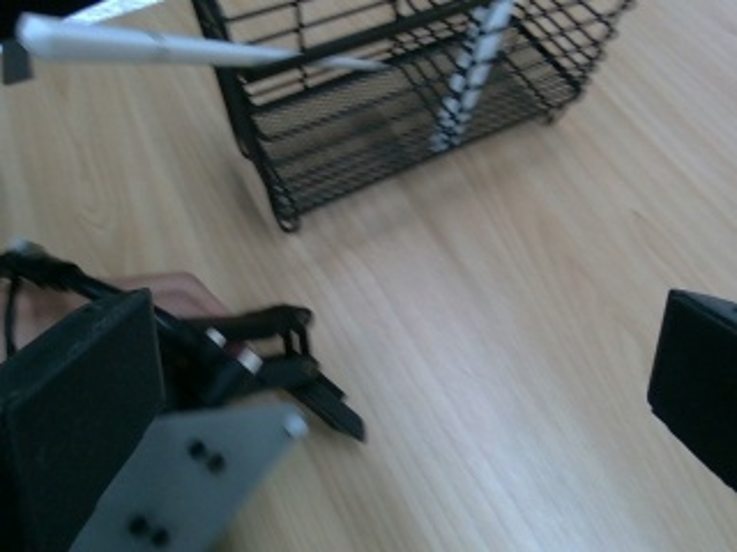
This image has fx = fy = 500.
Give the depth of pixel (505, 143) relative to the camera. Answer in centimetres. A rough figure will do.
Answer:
33 centimetres
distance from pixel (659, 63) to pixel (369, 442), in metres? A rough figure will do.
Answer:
0.33 metres
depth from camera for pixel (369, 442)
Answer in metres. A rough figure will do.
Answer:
0.24 metres
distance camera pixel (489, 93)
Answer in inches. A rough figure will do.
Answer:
13 inches
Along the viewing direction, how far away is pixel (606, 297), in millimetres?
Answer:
278 millimetres
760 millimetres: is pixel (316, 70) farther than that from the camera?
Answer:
No
